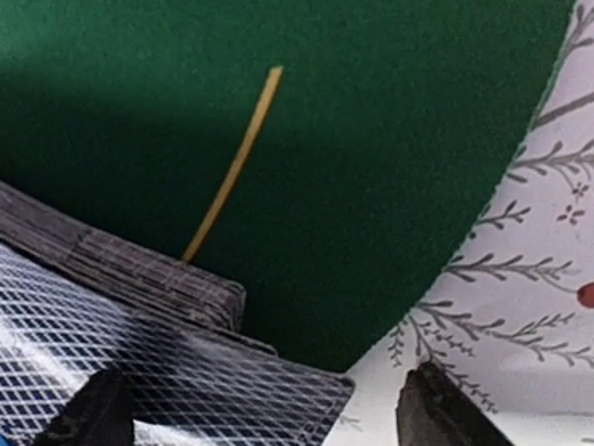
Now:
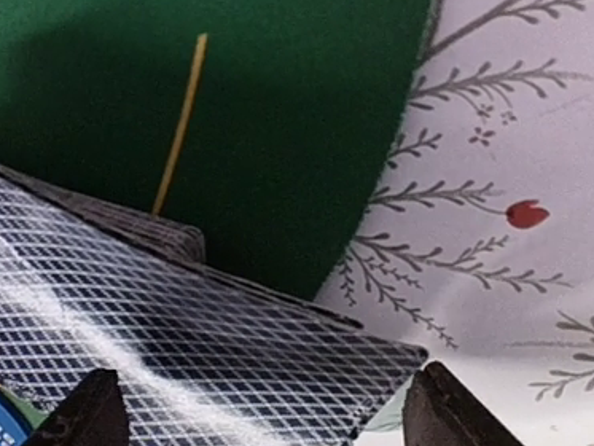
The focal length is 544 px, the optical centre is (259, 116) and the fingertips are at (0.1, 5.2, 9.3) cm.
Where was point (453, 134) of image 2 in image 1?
[542, 209]
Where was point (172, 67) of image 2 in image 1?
[233, 100]
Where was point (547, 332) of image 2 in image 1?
[588, 403]
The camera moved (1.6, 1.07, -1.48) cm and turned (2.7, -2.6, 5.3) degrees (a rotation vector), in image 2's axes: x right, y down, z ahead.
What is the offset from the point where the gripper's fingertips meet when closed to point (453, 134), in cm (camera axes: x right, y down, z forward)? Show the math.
Match in image 1: (542, 209)
Lens distortion: too large to triangulate
Depth ≈ 8.7 cm
Right of the camera ≈ 3.3 cm
Down from the camera ≈ 0.3 cm
Offset = (right, down, depth) - fingertips = (3.3, 0.3, 8.7) - (0.1, 5.2, 9.3) = (3.2, -4.9, -0.6) cm
Between the fingers? no
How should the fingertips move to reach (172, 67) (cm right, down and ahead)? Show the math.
Match in image 1: (233, 100)
Lens distortion: small
Corrected for the turn = (233, 100) rotated by (-2.7, 2.6, -5.3) degrees = (257, 127)
Parallax in x = 257 - 172 = 85 px
Pixels from centre = 257 - 259 = -2 px
Depth = (focal length * move right - pixels from centre * move ahead) / parallax = (544 * 1.6 - (-2) * (-1.48)) / 85 = (870.4 - 2.96) / 85 = 867.44 / 85 = 10.2 cm
Right of the camera = (x - centre x) * depth / focal length = (172 - 259) * 10.2 / 544 = -1.6 cm
Down from the camera = (y - centre y) * depth / focal length = (67 - 116) * 10.2 / 544 = -0.9 cm
Offset = (right, down, depth) - fingertips = (-1.6, -0.9, 10.2) - (0.1, 5.2, 9.3) = (-1.7, -6.1, 0.9) cm
Between the fingers? no
